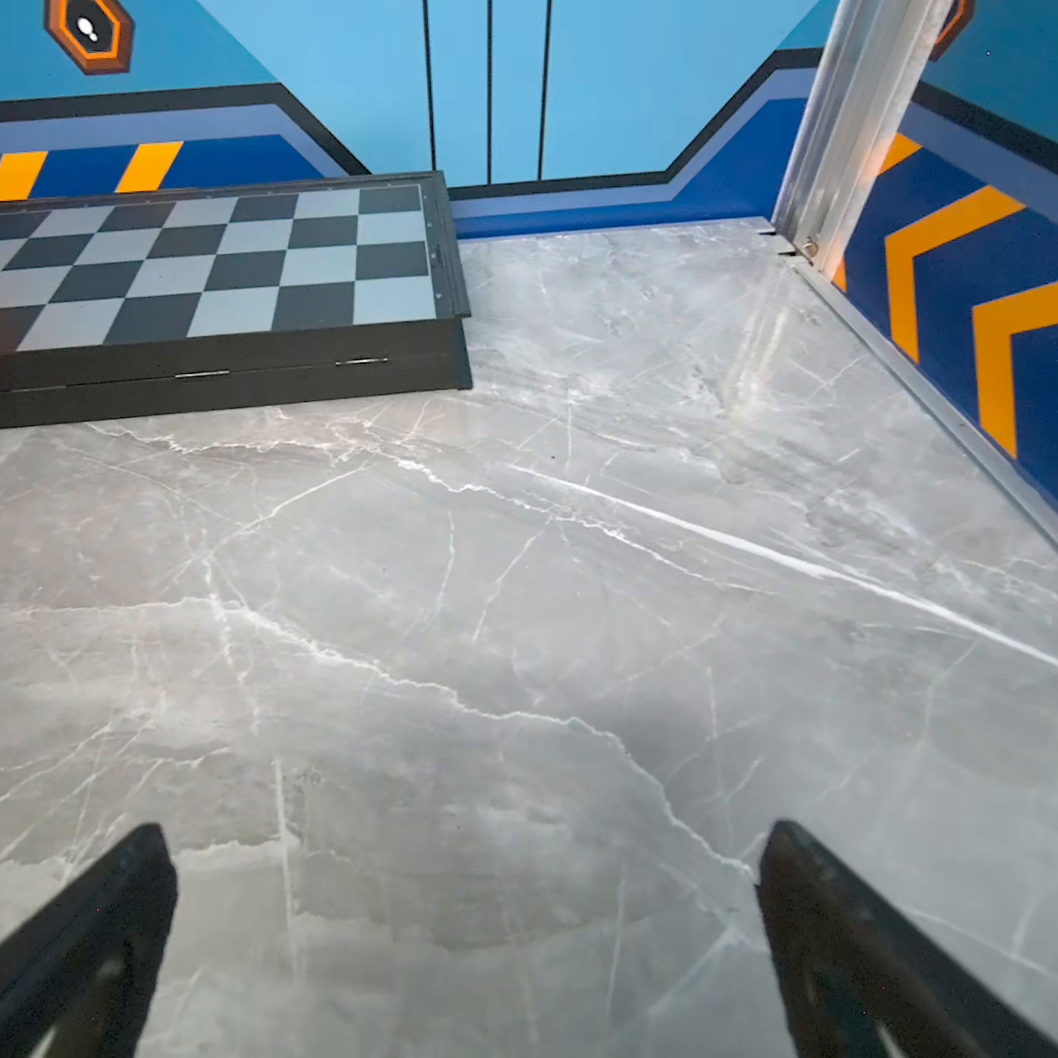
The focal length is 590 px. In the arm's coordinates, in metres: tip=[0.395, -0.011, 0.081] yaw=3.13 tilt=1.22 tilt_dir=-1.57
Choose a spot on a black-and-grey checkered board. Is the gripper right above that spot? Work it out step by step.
Black-and-grey checkered board: pixel (68, 277)
Where the gripper would land: (475, 948)
Gap right in the image ≈ -0.200 m
Gap up in the image ≈ 0.249 m
Image right, in the arm's axes = (cos(yaw), sin(yaw)) = (cos(3.13), sin(3.13)) = (-1.000, 0.012)
Image up, in the arm's axes = (-sin(yaw), cos(yaw)) = (-0.012, -1.000)
Move = gap right * image right + gap up * image up = -0.200 * (-1.000, 0.012) + 0.249 * (-0.012, -1.000) = (0.197, -0.251) m
New position = tip + move = (0.395, -0.011) + (0.197, -0.251) = (0.592, -0.262) m
Length of the move = sqrt(0.197^2 + (-0.251)^2) = 0.319 m
Lined up (within 0.02 m)? 0.319 >= 0.02, so no
